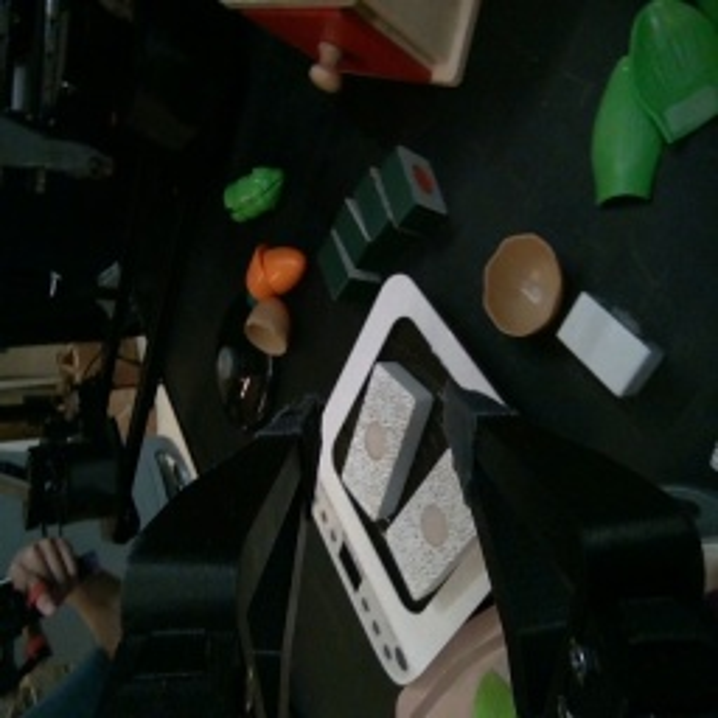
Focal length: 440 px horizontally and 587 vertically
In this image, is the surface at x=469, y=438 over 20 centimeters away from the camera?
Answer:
no
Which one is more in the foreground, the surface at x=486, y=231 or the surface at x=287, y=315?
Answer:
the surface at x=486, y=231
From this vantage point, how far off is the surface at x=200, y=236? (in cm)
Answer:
56.9 centimeters
